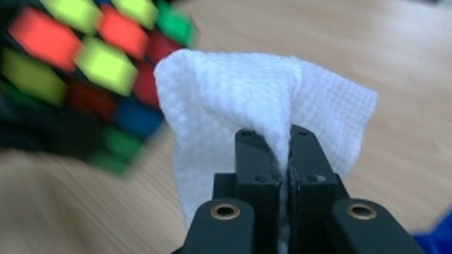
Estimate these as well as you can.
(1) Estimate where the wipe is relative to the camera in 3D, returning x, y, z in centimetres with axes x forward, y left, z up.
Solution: 9.6, -0.4, 0.8
